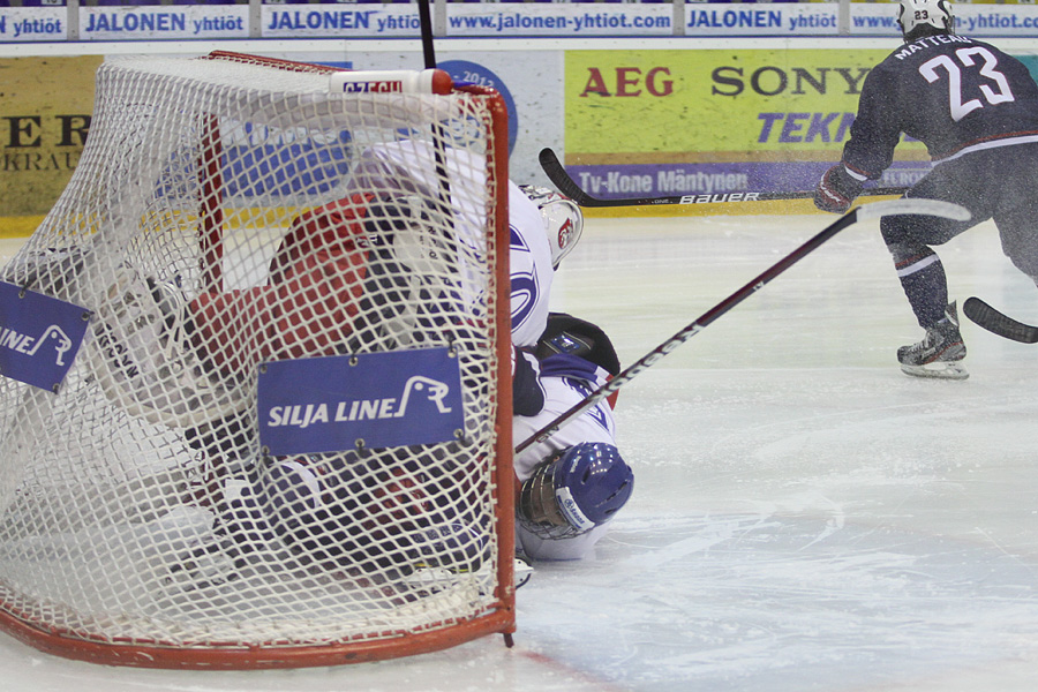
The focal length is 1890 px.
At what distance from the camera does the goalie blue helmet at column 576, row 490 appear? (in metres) 4.45
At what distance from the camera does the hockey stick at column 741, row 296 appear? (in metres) 4.38
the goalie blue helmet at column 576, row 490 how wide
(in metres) 0.19
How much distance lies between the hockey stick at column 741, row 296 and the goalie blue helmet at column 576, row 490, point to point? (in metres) 0.60
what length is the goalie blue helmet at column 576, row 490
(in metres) 0.29
